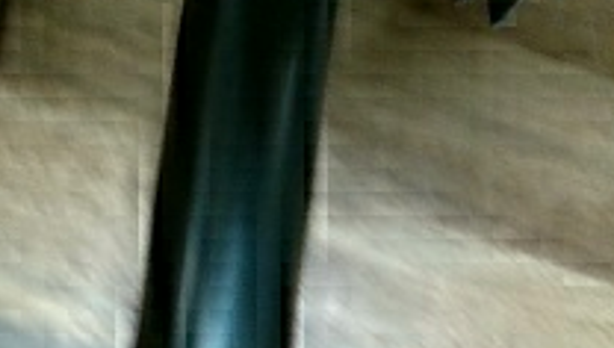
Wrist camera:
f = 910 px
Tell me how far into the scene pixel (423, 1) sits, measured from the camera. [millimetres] 196 millimetres.
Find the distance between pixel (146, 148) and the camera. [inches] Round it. 7 inches.
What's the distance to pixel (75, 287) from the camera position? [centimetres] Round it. 18 centimetres.
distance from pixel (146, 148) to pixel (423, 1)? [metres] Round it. 0.07 metres.
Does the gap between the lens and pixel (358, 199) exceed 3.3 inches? Yes.
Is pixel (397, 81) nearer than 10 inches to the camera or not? Yes.
